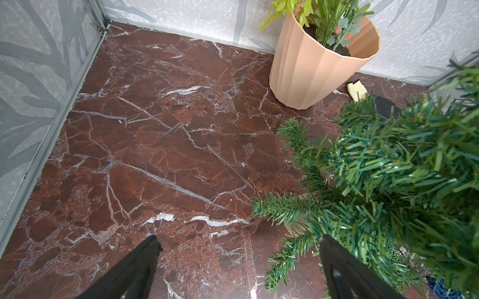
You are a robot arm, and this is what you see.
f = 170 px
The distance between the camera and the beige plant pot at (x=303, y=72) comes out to 35 centimeters.
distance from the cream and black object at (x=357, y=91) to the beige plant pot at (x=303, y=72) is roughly 29 centimeters
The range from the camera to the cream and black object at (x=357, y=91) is 53 centimeters.
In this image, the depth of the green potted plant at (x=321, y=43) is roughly 34 centimeters.
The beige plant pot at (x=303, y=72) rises 18 centimeters from the floor.
